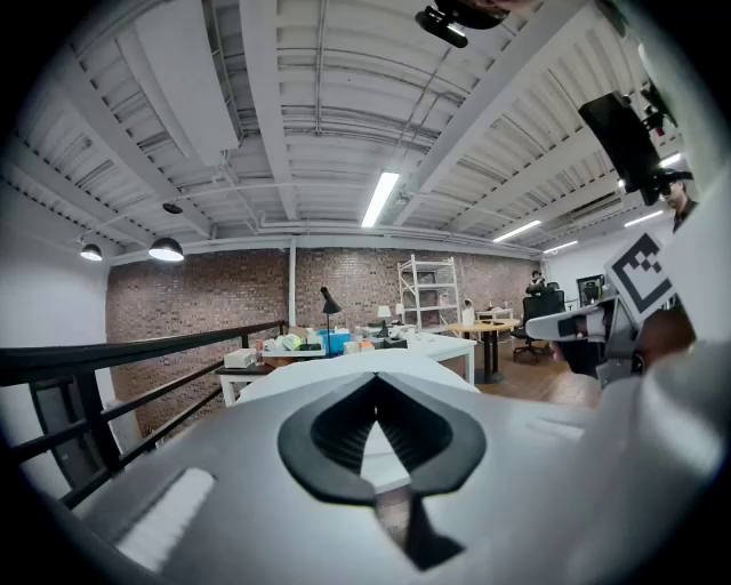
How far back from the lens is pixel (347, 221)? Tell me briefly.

I'd say 3.53 m.

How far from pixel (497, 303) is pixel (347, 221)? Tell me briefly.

4.54 m

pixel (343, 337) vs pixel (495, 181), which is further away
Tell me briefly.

That's pixel (495, 181).

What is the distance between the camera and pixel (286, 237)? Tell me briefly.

Roughly 3.04 m from the viewpoint.

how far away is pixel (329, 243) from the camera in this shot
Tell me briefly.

Maybe 3.36 m.

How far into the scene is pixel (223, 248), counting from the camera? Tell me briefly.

2.82 m from the camera.

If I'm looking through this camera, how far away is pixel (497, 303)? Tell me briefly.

Its depth is about 4.26 m.

